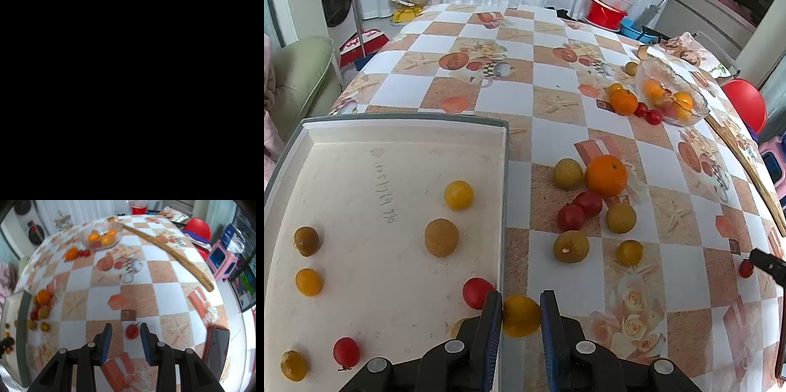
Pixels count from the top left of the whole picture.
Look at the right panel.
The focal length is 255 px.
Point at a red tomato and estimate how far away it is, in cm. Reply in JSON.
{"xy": [476, 291], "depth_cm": 15.8}
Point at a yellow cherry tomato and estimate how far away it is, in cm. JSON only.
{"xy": [520, 316], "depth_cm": 11.3}
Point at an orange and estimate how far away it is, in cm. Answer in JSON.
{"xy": [606, 176], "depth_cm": 20.4}
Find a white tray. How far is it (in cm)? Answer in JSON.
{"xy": [362, 165], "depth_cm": 19.1}
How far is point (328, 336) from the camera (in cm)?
13.5
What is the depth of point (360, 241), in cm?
16.7
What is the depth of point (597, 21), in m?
1.495
